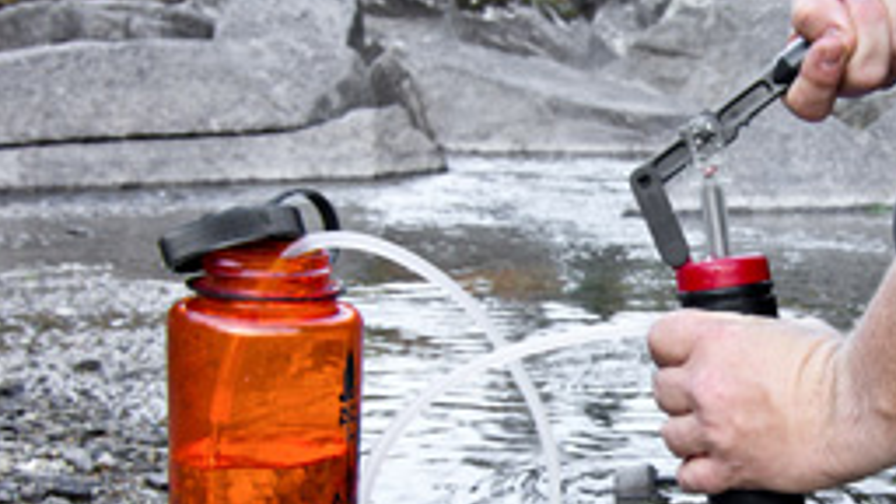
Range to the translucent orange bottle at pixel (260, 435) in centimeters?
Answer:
About 85.9 cm.
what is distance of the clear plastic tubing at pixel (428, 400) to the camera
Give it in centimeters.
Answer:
About 89.3 cm.
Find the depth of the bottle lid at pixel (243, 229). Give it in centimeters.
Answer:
About 80.9 cm.
